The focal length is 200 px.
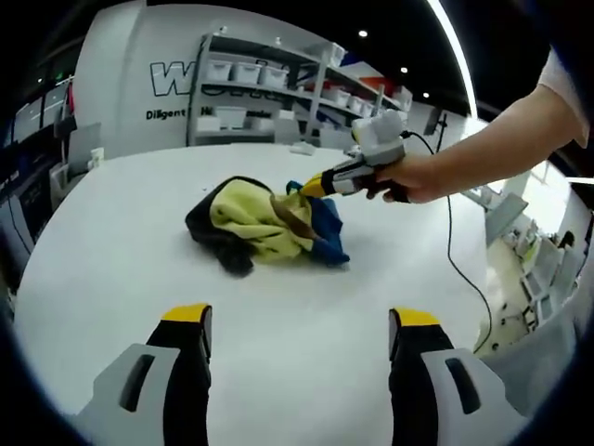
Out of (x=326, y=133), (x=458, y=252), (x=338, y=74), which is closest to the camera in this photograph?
(x=458, y=252)

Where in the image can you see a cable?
[457,268]

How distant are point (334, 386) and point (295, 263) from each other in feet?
0.575

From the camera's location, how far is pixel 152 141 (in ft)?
5.780

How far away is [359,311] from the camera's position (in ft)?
0.721

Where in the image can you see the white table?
(102, 278)

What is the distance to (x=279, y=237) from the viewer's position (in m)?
0.249

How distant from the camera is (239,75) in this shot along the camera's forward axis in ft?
5.224

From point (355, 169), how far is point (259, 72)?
2253 millimetres

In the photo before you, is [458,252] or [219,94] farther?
[219,94]

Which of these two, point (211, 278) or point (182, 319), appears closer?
point (182, 319)

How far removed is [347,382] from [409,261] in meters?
0.262

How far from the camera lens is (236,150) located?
0.860m

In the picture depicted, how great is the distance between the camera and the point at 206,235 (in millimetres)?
238

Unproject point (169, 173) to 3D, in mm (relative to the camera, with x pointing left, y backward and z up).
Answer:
(397, -487, 149)

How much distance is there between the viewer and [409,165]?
0.781ft

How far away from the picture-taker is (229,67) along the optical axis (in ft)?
4.857

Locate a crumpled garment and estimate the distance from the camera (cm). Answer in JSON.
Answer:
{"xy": [252, 220], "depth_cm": 25.6}

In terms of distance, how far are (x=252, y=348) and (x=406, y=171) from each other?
11.29 inches

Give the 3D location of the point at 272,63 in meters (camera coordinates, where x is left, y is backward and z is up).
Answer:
(0.412, -2.161, 2.309)
